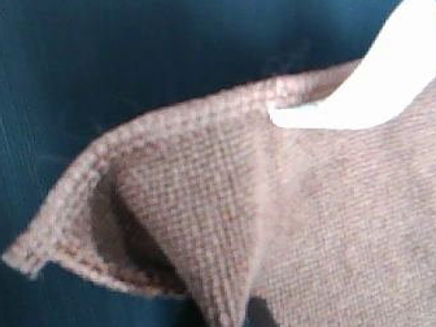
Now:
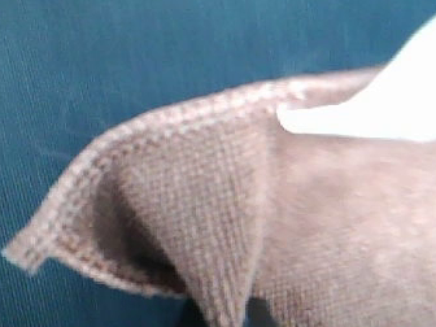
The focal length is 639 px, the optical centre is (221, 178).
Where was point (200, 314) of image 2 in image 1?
on the gripper
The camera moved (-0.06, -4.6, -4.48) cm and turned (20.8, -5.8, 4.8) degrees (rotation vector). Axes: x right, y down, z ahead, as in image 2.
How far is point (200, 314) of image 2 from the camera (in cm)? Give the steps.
Match in image 1: it moves with the camera, so can't triangulate
Estimated depth ≈ 10.7 cm
